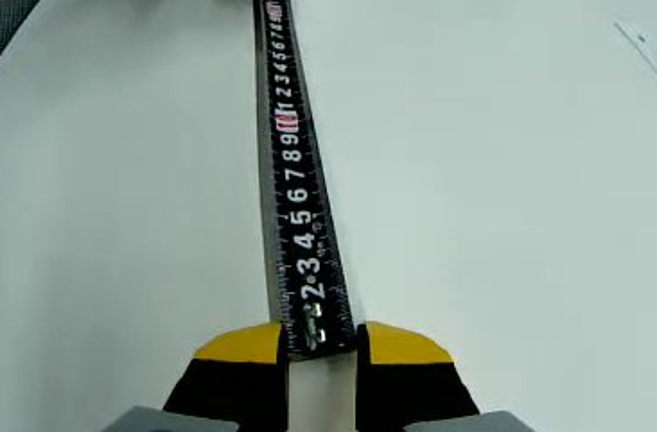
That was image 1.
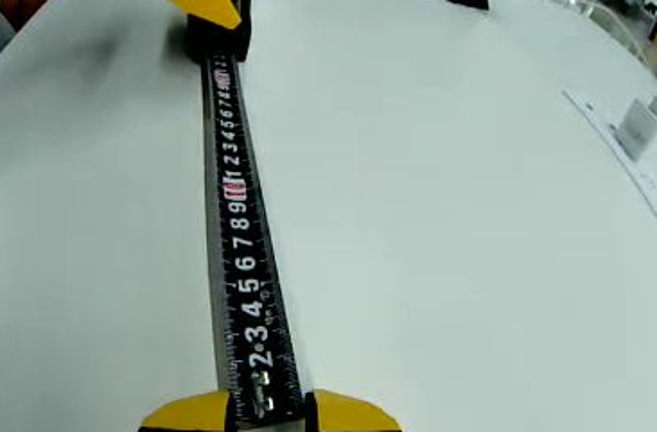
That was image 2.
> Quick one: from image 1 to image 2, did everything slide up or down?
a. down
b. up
a.
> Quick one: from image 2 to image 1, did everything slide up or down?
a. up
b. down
a.
